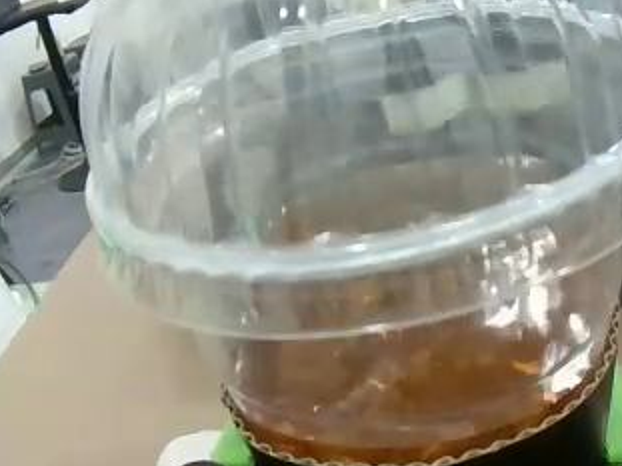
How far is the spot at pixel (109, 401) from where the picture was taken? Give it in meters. I'd say 0.338 m.
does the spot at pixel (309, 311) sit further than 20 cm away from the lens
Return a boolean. false
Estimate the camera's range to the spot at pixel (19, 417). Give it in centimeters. Somewhere near 34.5 cm.
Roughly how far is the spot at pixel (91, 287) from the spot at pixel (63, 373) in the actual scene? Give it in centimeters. Straight line: 7.8 cm.
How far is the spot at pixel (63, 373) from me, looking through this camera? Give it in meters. Approximately 0.367 m.
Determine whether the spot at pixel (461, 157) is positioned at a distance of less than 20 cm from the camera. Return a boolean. true
